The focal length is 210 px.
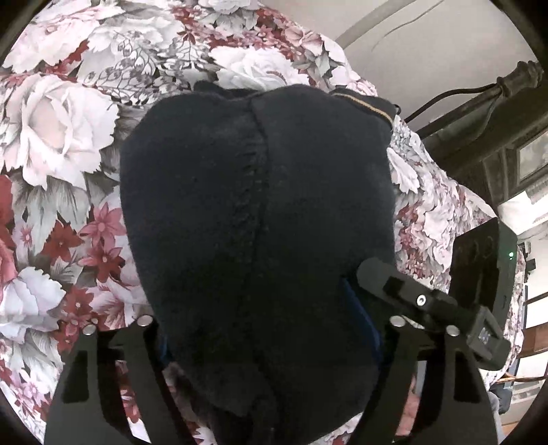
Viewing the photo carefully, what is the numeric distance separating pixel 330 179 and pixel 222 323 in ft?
0.28

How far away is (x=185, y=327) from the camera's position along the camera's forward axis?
75 millimetres

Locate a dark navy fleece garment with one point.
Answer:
(260, 219)

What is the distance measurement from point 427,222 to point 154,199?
0.33 meters

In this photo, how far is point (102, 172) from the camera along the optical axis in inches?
2.83

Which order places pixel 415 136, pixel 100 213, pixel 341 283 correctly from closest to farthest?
pixel 100 213
pixel 341 283
pixel 415 136

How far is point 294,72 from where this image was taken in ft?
0.50

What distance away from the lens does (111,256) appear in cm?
7.4

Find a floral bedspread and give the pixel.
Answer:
[58, 144]

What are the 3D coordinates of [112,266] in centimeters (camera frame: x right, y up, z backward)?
(-7.1, -1.9, -7.4)

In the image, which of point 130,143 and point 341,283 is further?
point 341,283

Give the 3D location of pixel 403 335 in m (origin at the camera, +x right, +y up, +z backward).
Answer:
(0.051, -0.043, -0.061)

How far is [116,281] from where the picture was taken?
0.07 meters

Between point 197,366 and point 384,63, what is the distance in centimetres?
77.6

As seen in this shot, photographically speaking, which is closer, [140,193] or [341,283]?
[140,193]

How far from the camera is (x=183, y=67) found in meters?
0.10

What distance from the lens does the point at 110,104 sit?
0.230 ft

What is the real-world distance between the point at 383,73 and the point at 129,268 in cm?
78.2

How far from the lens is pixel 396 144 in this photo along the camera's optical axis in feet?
0.81
